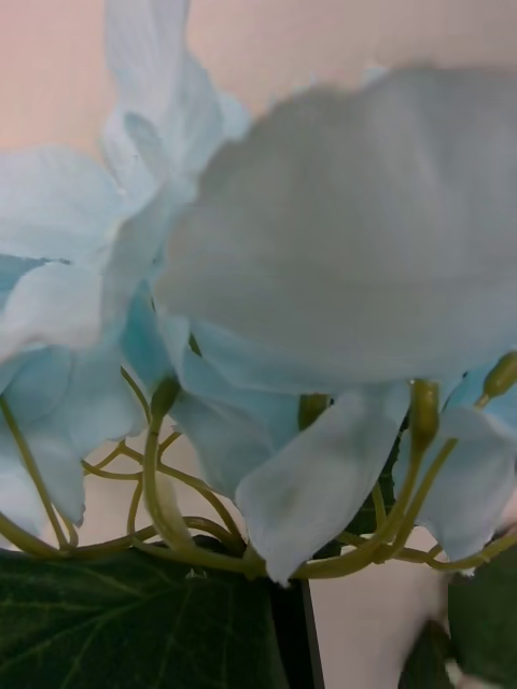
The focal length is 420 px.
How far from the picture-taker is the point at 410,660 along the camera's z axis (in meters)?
0.193

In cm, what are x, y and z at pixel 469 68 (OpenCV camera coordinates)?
(7.8, -10.2, 15.4)

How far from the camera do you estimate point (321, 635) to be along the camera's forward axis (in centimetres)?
19.2

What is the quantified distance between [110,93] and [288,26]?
2.63 inches

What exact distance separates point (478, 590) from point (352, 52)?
22.4 centimetres

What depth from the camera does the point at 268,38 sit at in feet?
0.483

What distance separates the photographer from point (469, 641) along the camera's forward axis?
177mm

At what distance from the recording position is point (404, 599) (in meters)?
0.192

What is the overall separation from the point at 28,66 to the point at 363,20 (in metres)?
0.118

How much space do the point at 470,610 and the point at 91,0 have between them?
10.99 inches

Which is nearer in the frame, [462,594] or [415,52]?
[415,52]

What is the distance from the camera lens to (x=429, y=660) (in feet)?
0.606

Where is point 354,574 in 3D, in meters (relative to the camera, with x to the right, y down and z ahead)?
(0.044, 0.103, 0.188)

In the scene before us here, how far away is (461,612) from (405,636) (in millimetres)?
31

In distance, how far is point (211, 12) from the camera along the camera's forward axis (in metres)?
0.145

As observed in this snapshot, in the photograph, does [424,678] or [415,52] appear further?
[424,678]

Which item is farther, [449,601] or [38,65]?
[449,601]

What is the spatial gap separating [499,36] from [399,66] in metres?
0.038

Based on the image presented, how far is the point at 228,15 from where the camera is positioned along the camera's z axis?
145 millimetres

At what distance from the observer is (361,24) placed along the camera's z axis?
0.149 metres

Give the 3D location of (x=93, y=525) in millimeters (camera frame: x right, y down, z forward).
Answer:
(-68, 76, 174)
